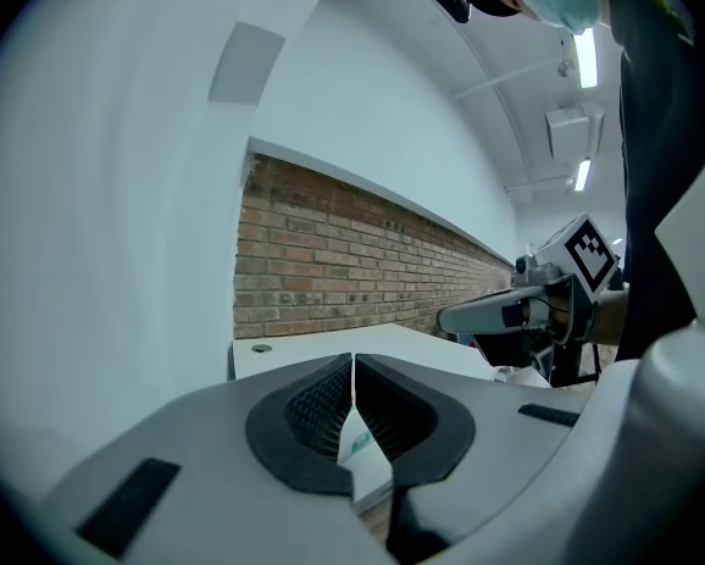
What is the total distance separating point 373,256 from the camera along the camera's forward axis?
96.6 centimetres

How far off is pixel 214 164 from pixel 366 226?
2.328 ft

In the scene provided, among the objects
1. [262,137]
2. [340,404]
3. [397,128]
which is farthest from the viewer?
[397,128]

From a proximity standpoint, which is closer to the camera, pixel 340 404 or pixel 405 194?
pixel 340 404

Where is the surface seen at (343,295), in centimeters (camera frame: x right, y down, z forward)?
(-4.3, 6.4, 86.6)

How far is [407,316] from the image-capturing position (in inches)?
46.72

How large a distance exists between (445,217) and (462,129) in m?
1.305

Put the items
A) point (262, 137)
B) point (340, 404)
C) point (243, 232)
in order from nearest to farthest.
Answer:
1. point (340, 404)
2. point (262, 137)
3. point (243, 232)

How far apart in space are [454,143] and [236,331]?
204.0cm

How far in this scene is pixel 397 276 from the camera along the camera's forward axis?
1.089 metres

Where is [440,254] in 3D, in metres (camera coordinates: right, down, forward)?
(0.720, -0.224, 1.404)

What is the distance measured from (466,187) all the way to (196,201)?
6.221 ft

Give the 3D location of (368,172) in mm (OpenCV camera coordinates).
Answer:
(71, -471, 713)

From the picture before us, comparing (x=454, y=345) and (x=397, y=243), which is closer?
(x=454, y=345)

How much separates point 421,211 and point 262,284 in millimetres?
962

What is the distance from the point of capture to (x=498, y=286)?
2.882 m

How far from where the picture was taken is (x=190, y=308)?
358 millimetres

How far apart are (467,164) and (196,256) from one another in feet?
7.107

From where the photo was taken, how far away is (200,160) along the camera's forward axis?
0.326 metres

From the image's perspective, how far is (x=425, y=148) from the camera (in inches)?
38.24

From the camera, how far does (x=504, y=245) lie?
101.26 inches

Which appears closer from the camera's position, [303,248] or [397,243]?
[303,248]

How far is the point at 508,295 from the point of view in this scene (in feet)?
0.442
